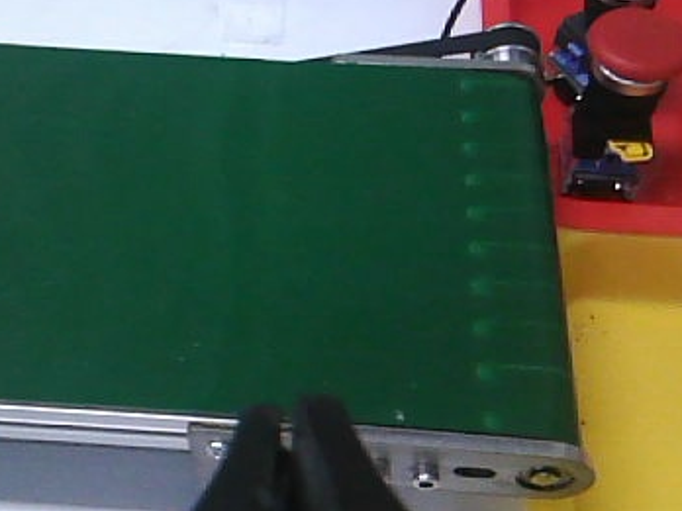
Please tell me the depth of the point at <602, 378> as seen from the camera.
0.360 m

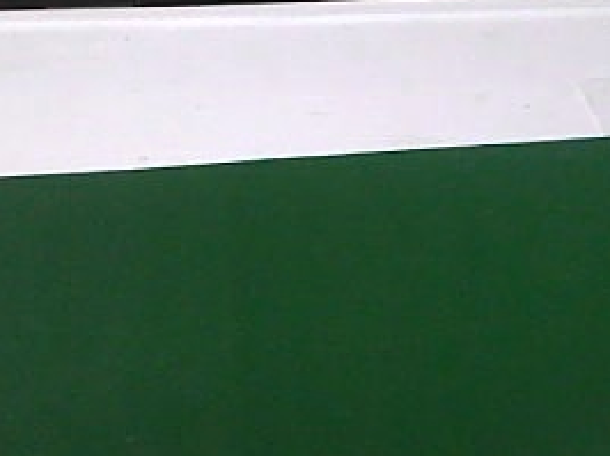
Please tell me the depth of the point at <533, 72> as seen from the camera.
0.558 m

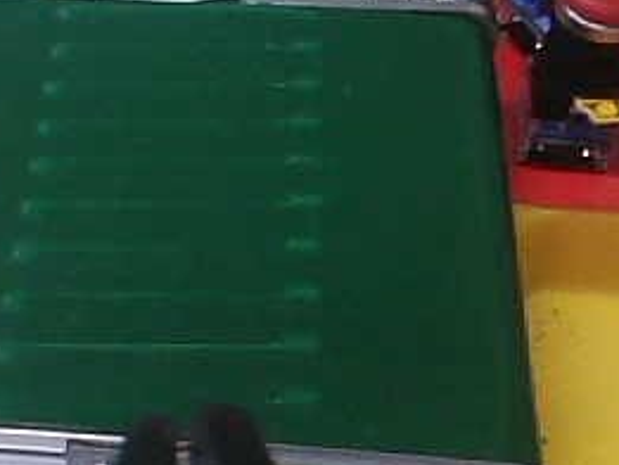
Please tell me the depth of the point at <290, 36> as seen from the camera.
0.350 m

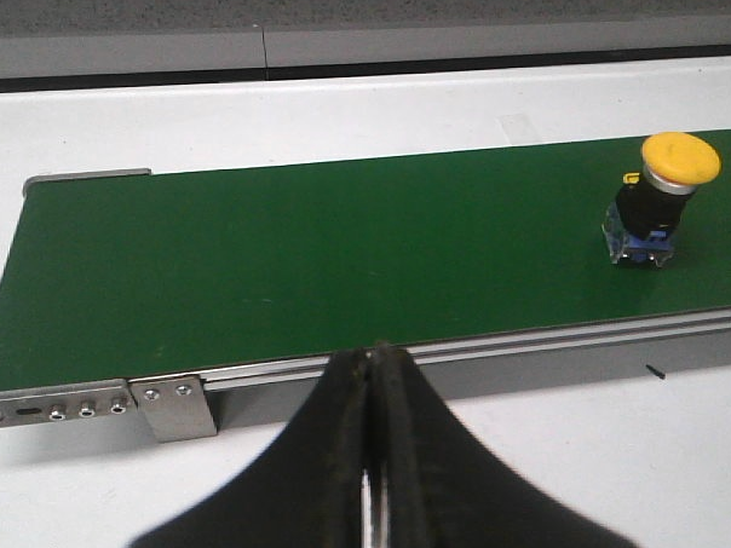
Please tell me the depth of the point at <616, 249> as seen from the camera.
0.347 m

